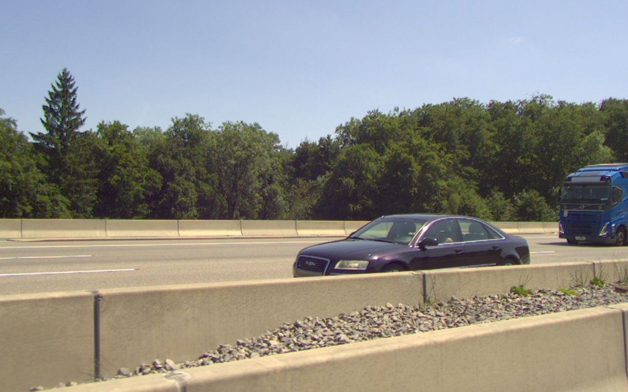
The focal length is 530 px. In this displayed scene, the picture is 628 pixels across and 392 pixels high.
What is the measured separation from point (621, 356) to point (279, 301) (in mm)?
2570

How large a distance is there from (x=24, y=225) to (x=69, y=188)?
49.6m

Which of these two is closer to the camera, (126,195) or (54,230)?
(54,230)

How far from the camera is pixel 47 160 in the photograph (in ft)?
210

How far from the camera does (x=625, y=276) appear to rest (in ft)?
28.2

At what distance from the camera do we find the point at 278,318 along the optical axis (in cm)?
462

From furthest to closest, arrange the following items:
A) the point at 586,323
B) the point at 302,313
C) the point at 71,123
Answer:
the point at 71,123
the point at 302,313
the point at 586,323

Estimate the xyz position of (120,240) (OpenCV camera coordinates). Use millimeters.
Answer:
(-7517, 1642, 19592)

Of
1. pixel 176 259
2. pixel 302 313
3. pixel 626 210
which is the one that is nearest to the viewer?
pixel 302 313

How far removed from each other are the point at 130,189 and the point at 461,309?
7294 centimetres

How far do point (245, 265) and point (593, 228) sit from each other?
75.6 ft

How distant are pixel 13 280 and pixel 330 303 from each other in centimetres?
687

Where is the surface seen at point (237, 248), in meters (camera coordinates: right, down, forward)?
(-2.64, 1.72, 17.69)

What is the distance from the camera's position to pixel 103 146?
6945cm

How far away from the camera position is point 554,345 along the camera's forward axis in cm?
357

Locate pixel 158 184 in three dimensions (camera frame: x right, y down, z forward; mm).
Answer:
(-23144, -1679, 75796)

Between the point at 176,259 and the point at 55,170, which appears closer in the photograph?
the point at 176,259

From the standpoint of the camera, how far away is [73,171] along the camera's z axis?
6595cm

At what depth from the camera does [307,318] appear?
4.78 m

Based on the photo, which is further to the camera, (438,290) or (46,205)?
(46,205)

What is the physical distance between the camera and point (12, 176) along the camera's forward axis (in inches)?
2235

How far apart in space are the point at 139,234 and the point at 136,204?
178 ft

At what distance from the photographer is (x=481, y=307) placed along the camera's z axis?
5.50 m
